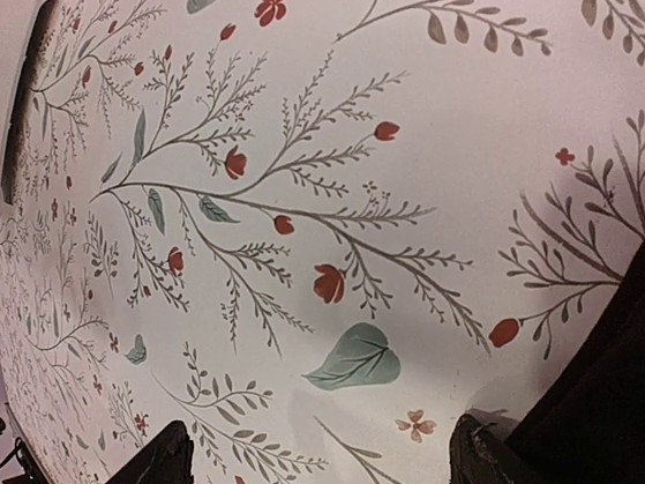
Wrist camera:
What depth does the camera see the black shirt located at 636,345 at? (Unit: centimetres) ~6.5 centimetres
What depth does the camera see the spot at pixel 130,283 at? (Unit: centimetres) ~18.3 centimetres
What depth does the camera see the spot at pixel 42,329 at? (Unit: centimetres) ~29.6 centimetres
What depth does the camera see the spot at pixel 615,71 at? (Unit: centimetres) ~6.9 centimetres
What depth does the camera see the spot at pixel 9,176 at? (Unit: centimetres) ~36.2 centimetres
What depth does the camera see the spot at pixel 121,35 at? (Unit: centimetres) ~18.9 centimetres
